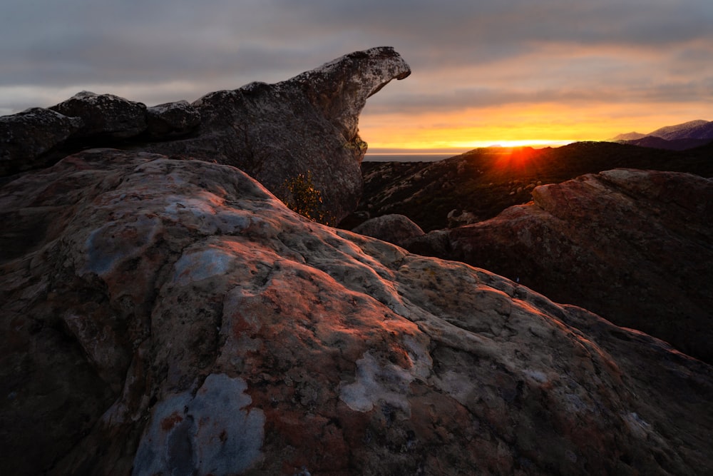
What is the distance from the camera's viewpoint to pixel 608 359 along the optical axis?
526 cm

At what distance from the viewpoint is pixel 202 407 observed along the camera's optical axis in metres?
2.83

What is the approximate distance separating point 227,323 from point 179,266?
1070 mm

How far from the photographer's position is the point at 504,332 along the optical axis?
15.9 ft

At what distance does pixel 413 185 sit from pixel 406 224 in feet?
108

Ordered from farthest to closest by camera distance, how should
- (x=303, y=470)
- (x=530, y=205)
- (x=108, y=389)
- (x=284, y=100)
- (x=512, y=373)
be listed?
(x=284, y=100) → (x=530, y=205) → (x=512, y=373) → (x=108, y=389) → (x=303, y=470)

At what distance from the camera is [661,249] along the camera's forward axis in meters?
10.5

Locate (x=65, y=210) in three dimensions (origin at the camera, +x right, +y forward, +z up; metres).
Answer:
(-4.75, 6.24, 0.45)

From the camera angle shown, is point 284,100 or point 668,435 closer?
point 668,435

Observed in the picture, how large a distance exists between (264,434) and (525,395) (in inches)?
104

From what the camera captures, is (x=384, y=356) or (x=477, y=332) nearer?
(x=384, y=356)

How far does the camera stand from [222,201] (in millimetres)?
5684

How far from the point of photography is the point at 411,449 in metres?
3.00

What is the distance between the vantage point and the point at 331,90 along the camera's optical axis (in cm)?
1764

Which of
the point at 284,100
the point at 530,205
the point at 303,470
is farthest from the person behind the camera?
the point at 284,100

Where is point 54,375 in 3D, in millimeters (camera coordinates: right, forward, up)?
(-2764, 3492, -1260)

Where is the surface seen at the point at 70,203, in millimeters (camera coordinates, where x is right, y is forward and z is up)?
(-4951, 6598, 604)

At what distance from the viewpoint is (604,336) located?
645 cm

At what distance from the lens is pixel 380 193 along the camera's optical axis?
51.0 m

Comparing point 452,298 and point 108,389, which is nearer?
point 108,389

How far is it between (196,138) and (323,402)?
13.7 m

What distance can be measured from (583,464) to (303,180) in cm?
1375

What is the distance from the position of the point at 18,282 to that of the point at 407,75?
18049 millimetres
